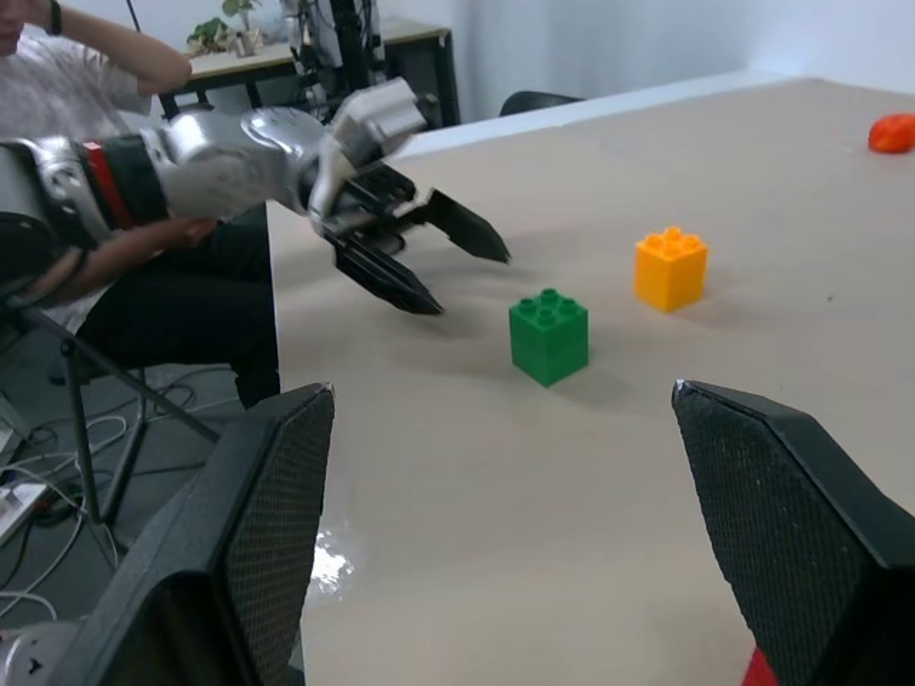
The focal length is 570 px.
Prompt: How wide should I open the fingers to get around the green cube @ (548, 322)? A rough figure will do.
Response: About 4 centimetres

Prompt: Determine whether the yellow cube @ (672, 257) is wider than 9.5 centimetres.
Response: No

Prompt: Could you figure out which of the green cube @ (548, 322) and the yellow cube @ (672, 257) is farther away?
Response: The yellow cube

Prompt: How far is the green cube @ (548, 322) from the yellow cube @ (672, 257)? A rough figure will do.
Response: About 10 centimetres

